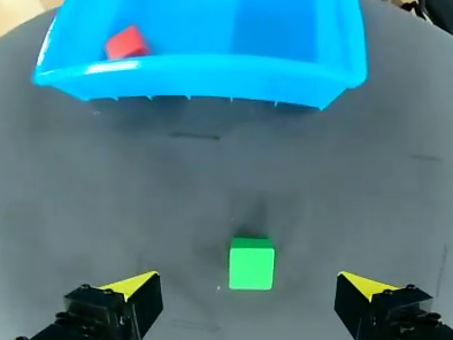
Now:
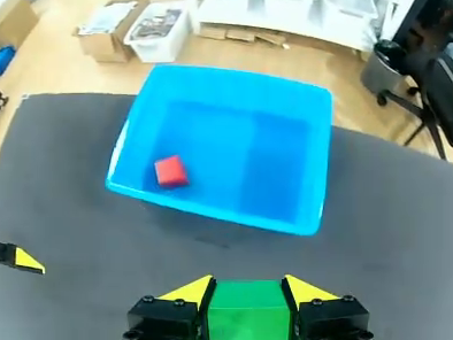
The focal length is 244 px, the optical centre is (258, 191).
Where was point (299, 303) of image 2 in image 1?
on the gripper
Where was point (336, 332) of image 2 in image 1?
on the gripper
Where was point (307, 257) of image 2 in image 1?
[338, 144]
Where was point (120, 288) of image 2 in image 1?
[78, 232]
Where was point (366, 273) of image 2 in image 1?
[415, 168]
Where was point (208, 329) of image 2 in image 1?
on the gripper
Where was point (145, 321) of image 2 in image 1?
on the gripper
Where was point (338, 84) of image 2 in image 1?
out of view
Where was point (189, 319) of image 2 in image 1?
on the gripper
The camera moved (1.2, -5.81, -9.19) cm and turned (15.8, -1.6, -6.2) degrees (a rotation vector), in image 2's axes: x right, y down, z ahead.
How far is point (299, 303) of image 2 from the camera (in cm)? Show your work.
Match in image 1: it moves with the camera, so can't triangulate
Estimated depth ≈ 8.8 cm
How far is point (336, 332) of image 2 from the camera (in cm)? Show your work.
Match in image 1: it moves with the camera, so can't triangulate
Estimated depth ≈ 7.4 cm
